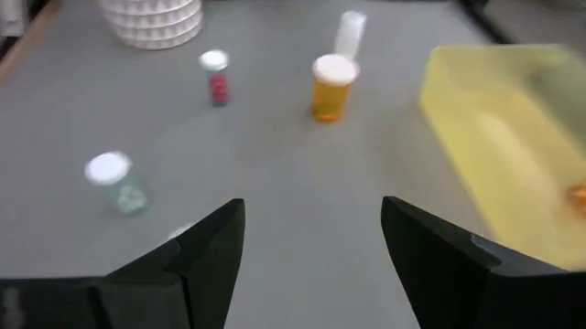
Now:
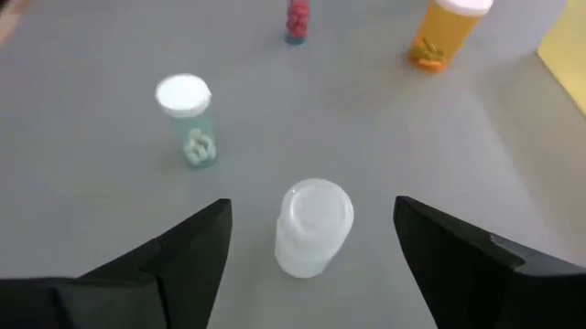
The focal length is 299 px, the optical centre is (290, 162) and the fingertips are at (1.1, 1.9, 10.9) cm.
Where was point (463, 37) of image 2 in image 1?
[344, 98]
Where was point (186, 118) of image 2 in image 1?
[111, 184]
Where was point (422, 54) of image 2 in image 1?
[318, 111]
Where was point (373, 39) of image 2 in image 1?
[283, 99]
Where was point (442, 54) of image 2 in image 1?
[335, 108]
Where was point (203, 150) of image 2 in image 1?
[133, 202]
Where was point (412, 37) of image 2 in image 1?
[310, 97]
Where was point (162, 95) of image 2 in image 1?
[89, 171]
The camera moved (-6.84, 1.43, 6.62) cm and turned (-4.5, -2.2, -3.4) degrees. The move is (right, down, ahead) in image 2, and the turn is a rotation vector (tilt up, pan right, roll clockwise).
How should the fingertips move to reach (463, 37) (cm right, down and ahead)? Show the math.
Match in image 1: (344, 98)
Lens distortion: small
Corrected for the turn = (344, 98) rotated by (4.5, 2.2, 3.4) degrees = (362, 76)
Disparity in x = 362 − 463 = -101 px
Pixels from centre = 362 − 290 = 72 px
Depth = (focal length × move right − pixels from centre × move ahead) / disparity = (299 × (-6.84) − 72 × 6.62) / (-101) = (-2045.16 − 476.64) / (-101) = -2521.8 / (-101) = 25.0 cm
Right of the camera ≈ 14.7 cm
Down from the camera ≈ -10.7 cm
From the fingertips = (right, down, depth) − fingertips = (14.7, -10.7, 25.0) − (1.1, 1.9, 10.9) = (13.6, -12.6, 14.1) cm
Would closing now pinch that exact spot? no
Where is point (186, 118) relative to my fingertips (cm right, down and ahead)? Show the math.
Match in image 1: (111, 184)
Lens distortion: small
Corrected for the turn = (111, 184) rotated by (4.5, 2.2, 3.4) degrees = (126, 150)
Disparity in x = 126 − 186 = -60 px
Pixels from centre = 126 − 290 = -164 px
Depth = (focal length × move right − pixels from centre × move ahead) / disparity = (299 × (-6.84) − (-164) × 6.62) / (-60) = (-2045.16 − (-1085.68)) / (-60) = -959.48 / (-60) = 16.0 cm
Right of the camera = (x − centre x) × depth / focal length = (186 − 290) × 16.0 / 299 = -5.6 cm
Down from the camera = (y − centre y) × depth / focal length = (118 − 162) × 16.0 / 299 = -2.4 cm
From the fingertips = (right, down, depth) − fingertips = (-5.6, -2.4, 16.0) − (1.1, 1.9, 10.9) = (-6.7, -4.3, 5.1) cm
Would closing now pinch that exact spot? no
